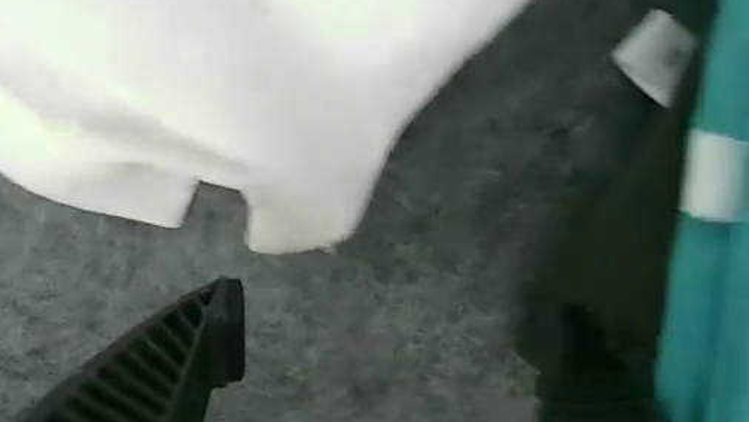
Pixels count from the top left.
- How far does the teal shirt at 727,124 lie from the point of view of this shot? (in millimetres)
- 117 millimetres
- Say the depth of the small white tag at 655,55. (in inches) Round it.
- 6 inches
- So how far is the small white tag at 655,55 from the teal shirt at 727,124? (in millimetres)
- 33 millimetres
